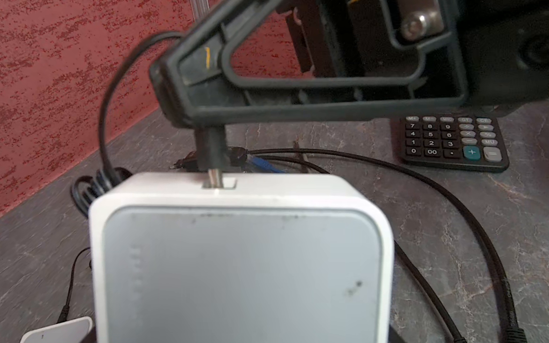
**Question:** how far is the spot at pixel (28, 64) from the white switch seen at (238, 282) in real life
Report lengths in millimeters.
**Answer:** about 589 millimeters

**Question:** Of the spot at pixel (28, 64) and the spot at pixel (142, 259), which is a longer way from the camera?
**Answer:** the spot at pixel (28, 64)

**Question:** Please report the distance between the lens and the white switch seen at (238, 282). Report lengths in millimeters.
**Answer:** about 73 millimeters

